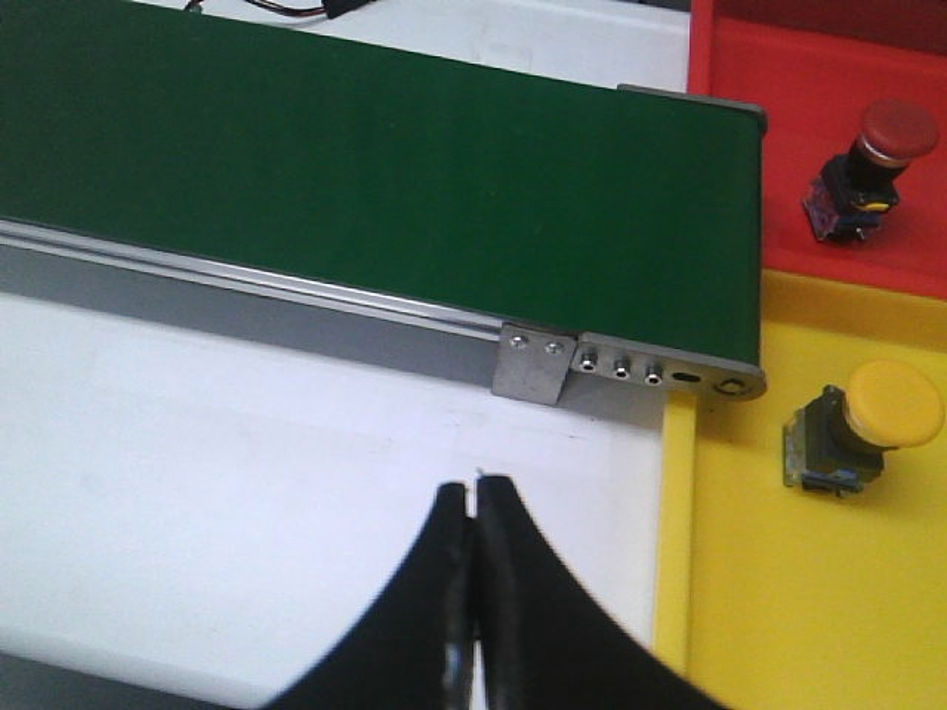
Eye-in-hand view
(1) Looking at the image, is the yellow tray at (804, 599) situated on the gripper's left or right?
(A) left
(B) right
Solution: B
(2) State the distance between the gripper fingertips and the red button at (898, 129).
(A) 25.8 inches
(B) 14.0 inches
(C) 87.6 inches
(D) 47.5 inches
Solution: B
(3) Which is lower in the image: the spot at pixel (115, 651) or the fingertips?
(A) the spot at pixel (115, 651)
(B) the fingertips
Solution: A
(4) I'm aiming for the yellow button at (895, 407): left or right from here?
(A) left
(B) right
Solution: B
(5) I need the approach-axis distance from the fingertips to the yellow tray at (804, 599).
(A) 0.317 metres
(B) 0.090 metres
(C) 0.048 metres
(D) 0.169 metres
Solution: D
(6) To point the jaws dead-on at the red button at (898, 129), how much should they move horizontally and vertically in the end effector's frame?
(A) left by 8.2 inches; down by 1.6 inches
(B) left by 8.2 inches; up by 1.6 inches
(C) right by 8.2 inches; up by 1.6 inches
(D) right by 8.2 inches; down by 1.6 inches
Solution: C
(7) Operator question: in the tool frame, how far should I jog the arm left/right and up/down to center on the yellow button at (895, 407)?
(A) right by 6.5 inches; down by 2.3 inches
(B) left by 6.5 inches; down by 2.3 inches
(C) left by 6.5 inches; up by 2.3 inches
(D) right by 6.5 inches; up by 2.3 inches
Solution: A
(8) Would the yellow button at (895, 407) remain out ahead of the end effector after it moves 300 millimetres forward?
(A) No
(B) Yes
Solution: A
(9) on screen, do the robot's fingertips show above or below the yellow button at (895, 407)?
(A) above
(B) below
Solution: B
